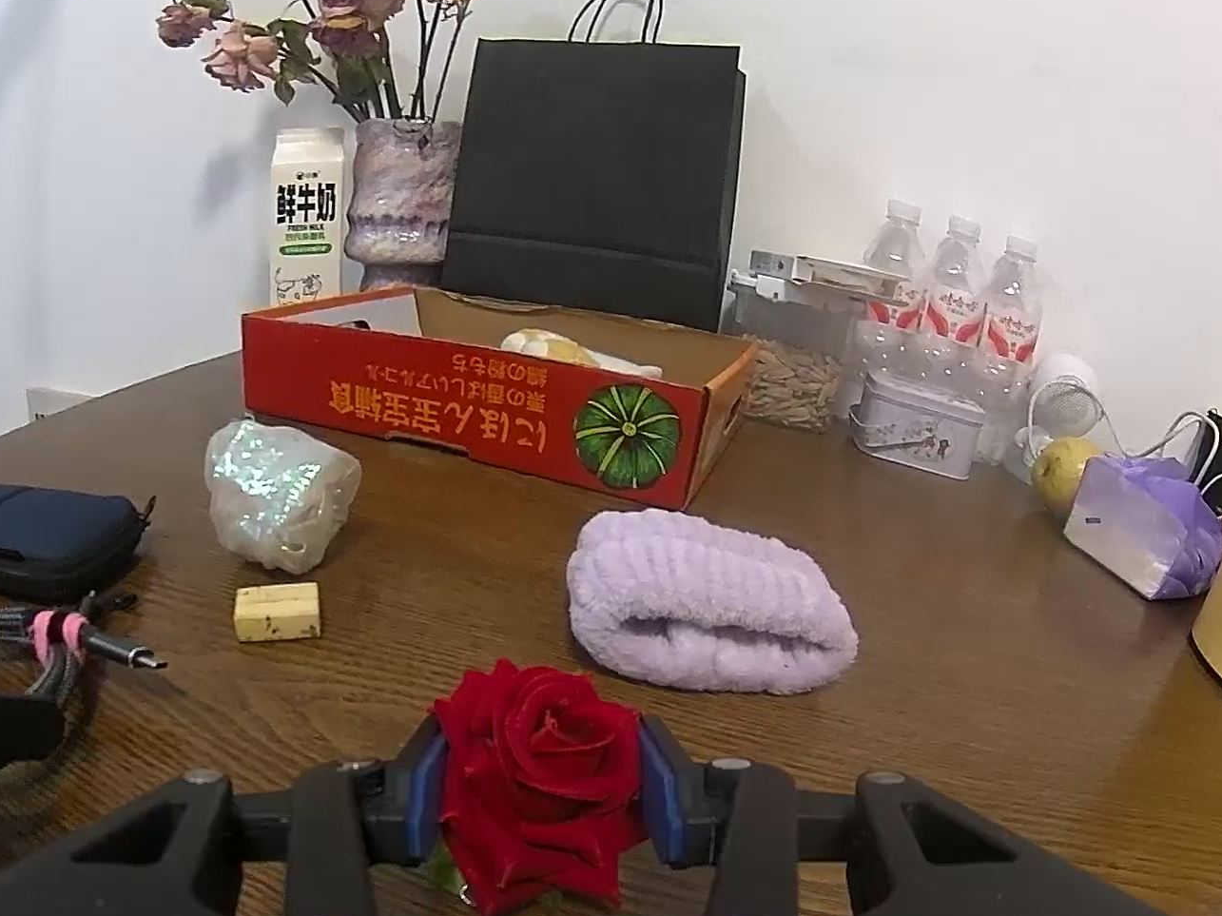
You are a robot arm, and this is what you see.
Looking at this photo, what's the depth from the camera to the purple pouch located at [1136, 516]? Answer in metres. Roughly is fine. About 0.36 m
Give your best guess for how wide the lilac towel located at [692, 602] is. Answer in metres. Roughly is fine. About 0.06 m
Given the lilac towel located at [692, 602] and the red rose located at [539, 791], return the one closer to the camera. The red rose
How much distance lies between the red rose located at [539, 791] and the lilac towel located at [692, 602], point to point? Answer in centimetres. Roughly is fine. About 12 cm
